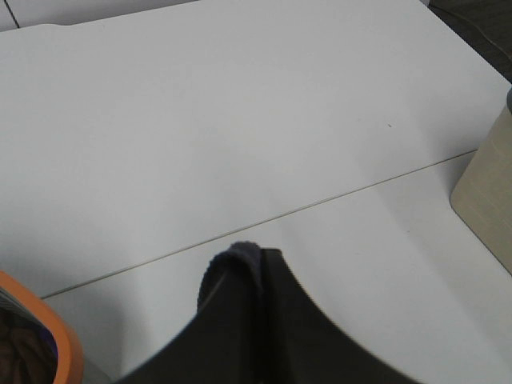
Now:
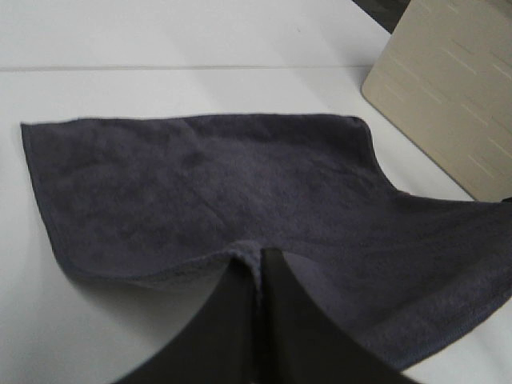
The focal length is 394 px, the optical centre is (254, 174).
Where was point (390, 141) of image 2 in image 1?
[472, 265]
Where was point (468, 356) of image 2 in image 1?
out of view
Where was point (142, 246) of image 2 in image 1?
out of view
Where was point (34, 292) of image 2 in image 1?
out of view
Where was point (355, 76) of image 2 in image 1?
[447, 175]
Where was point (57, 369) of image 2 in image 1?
out of view
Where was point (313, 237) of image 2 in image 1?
out of view
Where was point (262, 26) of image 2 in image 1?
[350, 135]
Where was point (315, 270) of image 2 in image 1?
out of view
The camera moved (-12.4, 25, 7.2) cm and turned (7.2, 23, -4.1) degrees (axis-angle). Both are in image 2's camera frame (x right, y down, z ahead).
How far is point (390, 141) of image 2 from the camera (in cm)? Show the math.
In image 1: (472, 265)
Lens distortion: small
With the camera's turn undone = (472, 265) rotated by (-7.2, -23, 4.1) degrees = (291, 314)
Shift in y = 314 - 141 = 173 px
Pixels from centre = 314 - 174 = 140 px
Depth = (focal length * move down - pixels from centre * move ahead) / shift = (394 * 25 - 140 * 7.2) / 173 = (9850 - 1008) / 173 = 8842 / 173 = 51.1 cm
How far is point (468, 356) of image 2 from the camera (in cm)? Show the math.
In image 1: out of view, so can't triangulate
Depth: about 32.2 cm
